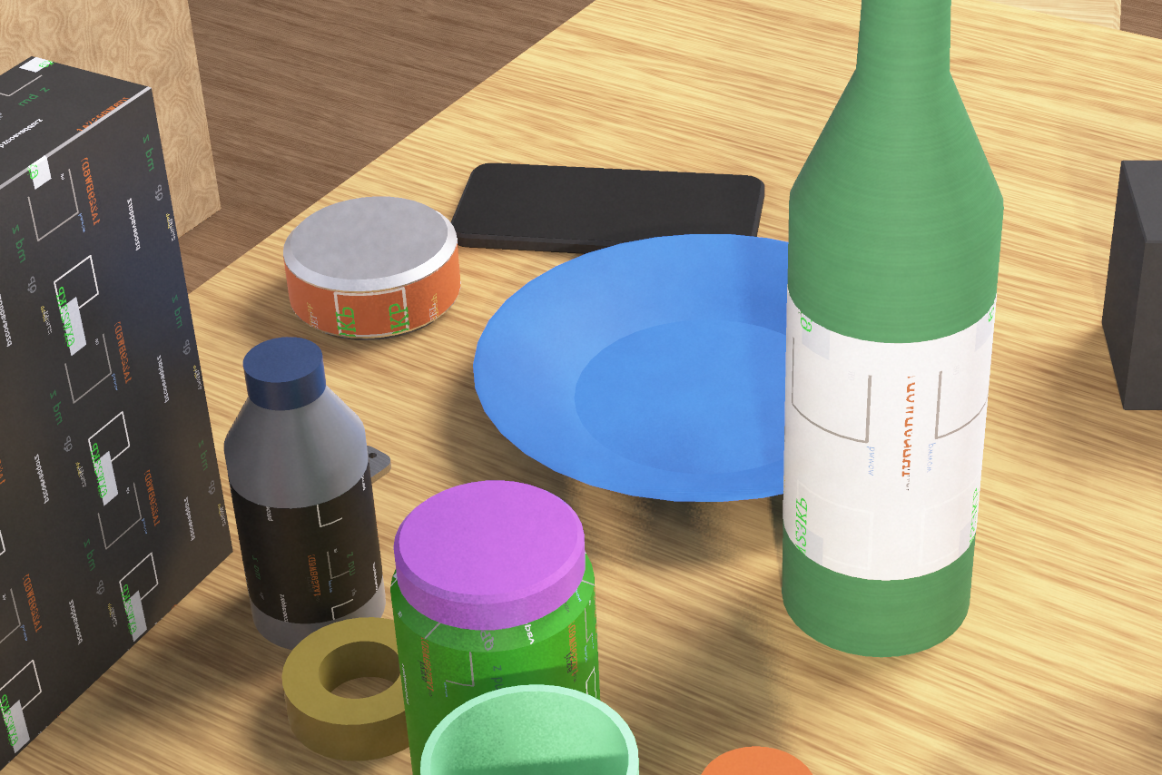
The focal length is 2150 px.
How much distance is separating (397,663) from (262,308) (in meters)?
0.288

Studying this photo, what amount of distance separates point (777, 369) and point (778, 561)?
132 mm

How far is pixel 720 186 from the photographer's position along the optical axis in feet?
3.705

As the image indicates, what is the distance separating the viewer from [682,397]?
0.985 m

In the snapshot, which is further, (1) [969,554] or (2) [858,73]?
(1) [969,554]

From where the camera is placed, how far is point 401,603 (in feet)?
2.307

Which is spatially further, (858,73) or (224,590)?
(224,590)

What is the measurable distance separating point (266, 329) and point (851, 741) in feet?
1.270

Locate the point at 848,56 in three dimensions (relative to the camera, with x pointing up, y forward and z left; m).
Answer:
(0.194, 1.260, -0.156)

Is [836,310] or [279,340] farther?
[279,340]

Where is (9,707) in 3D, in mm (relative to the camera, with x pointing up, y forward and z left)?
(-120, 809, 215)

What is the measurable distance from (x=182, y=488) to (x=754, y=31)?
56.0cm

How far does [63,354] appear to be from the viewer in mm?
781

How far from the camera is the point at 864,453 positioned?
0.790m

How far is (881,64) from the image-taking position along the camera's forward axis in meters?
0.723

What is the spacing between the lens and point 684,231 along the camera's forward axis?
109.4cm

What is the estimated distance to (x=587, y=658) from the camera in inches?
28.13
